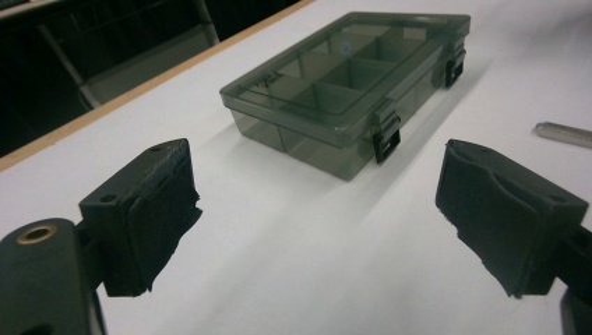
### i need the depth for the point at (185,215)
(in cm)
9.2 centimeters

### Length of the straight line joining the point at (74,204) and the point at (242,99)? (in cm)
17.1 centimeters

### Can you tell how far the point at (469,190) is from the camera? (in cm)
8.3 centimeters

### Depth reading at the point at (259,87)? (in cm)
25.6 centimeters

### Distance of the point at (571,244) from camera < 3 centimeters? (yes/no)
No

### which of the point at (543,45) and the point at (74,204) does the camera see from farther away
The point at (543,45)

